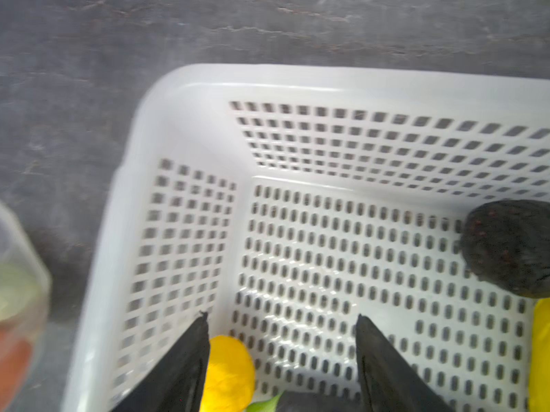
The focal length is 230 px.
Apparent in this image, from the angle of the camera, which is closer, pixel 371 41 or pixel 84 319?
pixel 84 319

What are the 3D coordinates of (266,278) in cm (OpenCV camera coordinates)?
(-0.8, 6.3, 21.9)

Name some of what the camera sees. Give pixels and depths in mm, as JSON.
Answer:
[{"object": "yellow round fruit", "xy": [230, 370], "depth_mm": 173}]

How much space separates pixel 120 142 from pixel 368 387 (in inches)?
12.20

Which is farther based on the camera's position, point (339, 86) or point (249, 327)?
point (249, 327)

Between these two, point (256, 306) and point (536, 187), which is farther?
point (256, 306)

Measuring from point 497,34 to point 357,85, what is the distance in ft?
0.634

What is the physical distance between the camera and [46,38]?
310mm

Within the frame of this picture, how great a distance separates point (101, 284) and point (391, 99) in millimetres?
181

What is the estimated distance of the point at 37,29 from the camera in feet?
1.035

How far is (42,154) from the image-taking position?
294 millimetres

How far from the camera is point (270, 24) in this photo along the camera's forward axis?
24.0 centimetres

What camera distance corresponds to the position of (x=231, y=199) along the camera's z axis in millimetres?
210

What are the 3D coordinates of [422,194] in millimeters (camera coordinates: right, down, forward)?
(120, -9, 184)

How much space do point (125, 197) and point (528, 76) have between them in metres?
0.319

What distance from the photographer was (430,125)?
11.7 centimetres

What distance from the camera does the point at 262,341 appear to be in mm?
218

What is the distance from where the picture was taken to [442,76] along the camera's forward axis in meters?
0.103
